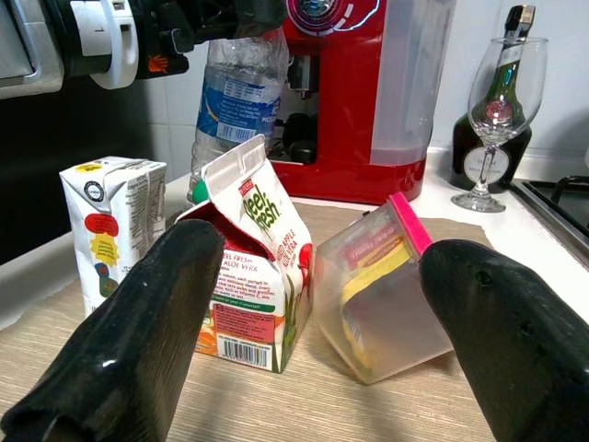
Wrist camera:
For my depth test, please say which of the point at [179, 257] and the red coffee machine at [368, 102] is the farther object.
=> the red coffee machine at [368, 102]
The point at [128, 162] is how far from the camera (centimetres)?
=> roughly 20.5cm
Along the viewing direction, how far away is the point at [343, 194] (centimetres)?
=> roughly 44.9cm
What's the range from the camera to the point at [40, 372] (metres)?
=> roughly 0.187m
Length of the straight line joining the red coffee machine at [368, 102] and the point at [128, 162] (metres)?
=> roughly 0.281m
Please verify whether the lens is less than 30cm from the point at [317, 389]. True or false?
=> true
